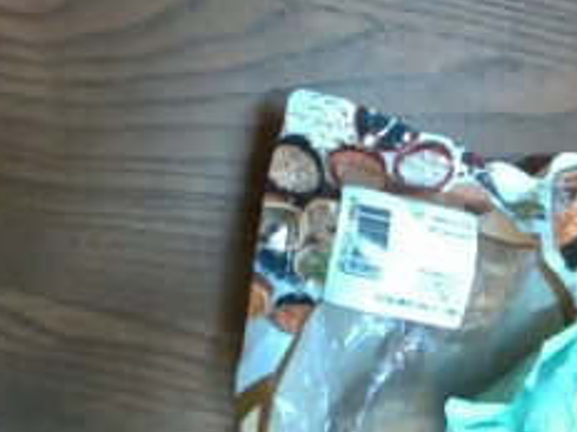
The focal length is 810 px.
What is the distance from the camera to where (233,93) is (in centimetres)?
29.8

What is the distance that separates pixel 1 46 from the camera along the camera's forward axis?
0.28 metres

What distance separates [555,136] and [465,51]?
47mm

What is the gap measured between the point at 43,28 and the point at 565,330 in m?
0.21

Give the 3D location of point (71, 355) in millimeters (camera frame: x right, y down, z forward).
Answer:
(-81, 52, 294)

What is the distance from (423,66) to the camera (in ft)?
1.01

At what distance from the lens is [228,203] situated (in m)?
0.30

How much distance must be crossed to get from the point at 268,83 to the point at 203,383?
0.372 feet

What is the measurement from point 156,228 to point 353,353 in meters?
0.08

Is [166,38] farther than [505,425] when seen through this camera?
Yes

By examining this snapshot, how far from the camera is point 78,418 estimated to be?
11.63 inches

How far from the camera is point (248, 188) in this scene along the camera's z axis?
30.0 cm

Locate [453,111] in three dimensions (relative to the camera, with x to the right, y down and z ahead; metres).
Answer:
(0.060, -0.038, 0.310)

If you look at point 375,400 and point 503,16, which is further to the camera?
point 503,16

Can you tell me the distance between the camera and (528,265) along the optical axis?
0.983 ft

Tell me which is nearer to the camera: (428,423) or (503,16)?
(428,423)

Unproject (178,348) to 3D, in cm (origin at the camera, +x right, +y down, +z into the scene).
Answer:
(-4.2, 5.0, 29.9)

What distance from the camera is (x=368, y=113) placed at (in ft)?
0.96

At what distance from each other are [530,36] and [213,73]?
0.384 ft

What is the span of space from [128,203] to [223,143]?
4.1 cm

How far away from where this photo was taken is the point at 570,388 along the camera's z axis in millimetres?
288
